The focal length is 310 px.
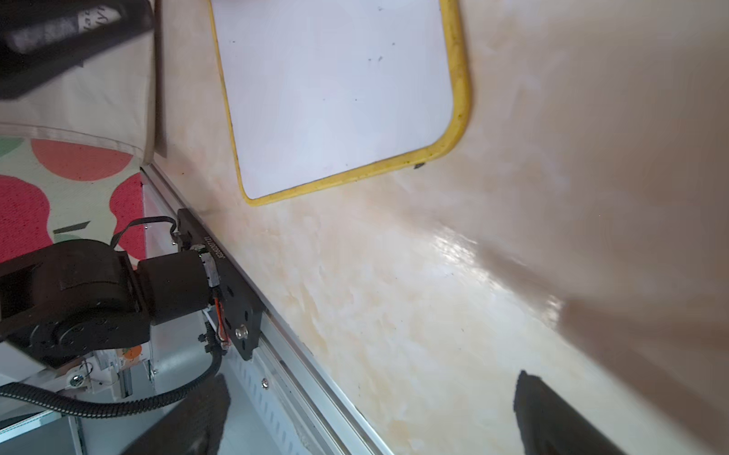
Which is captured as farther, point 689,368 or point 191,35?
point 191,35

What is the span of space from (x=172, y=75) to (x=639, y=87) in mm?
413

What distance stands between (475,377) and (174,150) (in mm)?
396

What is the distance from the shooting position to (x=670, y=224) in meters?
0.09

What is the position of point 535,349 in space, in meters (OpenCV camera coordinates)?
(0.068, 0.045, 0.121)

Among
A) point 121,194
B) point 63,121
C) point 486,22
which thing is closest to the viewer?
point 486,22

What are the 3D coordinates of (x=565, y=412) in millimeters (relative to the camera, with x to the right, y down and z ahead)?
(49, 42, 75)

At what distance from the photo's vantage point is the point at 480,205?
0.13 meters

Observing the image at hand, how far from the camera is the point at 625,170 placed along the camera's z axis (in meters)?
0.10

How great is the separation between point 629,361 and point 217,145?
1.036ft

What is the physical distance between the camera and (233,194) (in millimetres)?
282

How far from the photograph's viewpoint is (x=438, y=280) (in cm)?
14.7

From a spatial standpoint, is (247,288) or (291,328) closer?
(291,328)

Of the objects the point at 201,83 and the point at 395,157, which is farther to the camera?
the point at 201,83

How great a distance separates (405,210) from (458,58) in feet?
0.22

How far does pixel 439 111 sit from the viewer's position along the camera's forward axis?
0.13 meters

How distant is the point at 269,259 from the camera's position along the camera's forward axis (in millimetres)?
252

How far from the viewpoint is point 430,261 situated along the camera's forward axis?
0.15 m

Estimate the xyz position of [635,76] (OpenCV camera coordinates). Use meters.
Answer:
(0.081, -0.042, 0.090)

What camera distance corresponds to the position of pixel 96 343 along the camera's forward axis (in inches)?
10.22

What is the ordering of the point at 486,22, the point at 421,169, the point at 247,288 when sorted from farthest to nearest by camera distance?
1. the point at 247,288
2. the point at 421,169
3. the point at 486,22

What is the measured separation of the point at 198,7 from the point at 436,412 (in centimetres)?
35.2

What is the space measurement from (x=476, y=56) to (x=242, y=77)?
18.9 centimetres
